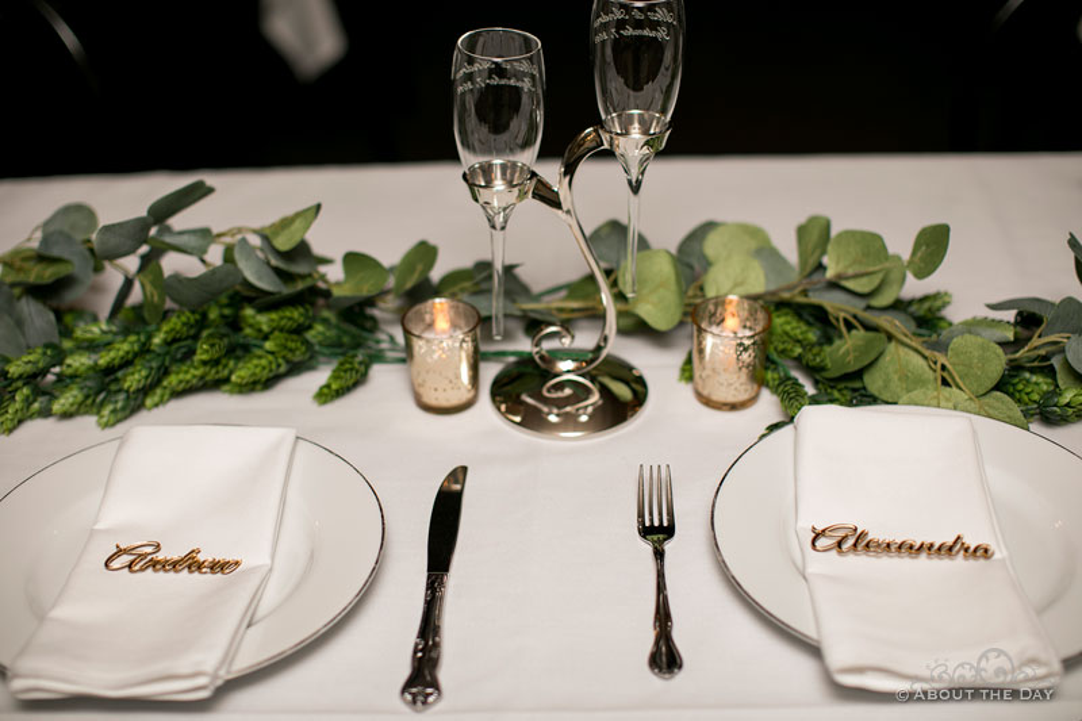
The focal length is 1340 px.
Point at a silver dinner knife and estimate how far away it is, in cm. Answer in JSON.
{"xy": [434, 593], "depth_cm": 93.3}
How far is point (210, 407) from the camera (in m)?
1.16
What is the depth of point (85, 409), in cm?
112.3
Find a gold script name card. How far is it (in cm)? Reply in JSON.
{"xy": [891, 545], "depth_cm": 92.1}
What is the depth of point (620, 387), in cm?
117.1
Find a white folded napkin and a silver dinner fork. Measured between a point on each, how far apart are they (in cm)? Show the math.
White folded napkin: pixel (179, 594), depth ≈ 90.6 cm
Silver dinner fork: pixel (657, 540), depth ≈ 97.7 cm
Gap in the image plane ≈ 33.0 cm
Depth gap = 97.7 - 90.6 = 7.1 cm
Distance = √(gap in the image plane² + depth gap²) = √(33.0² + 7.1²) = 33.8 cm
